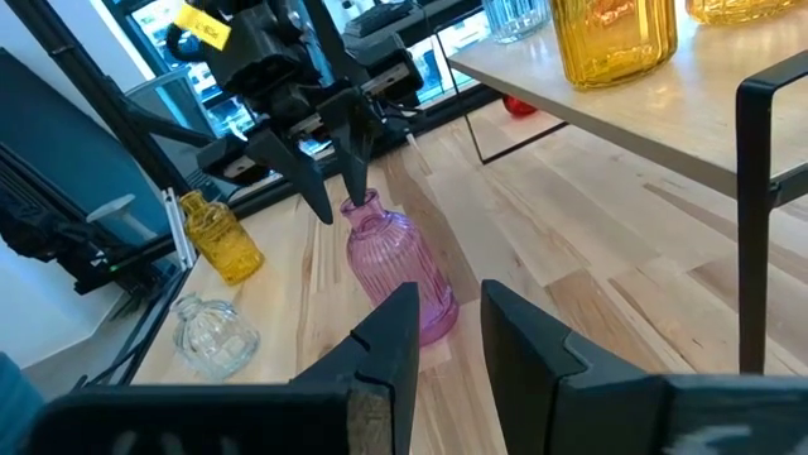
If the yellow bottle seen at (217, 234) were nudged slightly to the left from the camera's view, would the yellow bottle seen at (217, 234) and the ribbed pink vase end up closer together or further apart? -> Further apart.
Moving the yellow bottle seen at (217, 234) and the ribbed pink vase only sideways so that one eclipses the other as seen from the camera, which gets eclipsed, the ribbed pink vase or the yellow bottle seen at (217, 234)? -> The yellow bottle.
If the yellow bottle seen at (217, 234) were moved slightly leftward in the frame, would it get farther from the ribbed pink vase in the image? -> Yes.
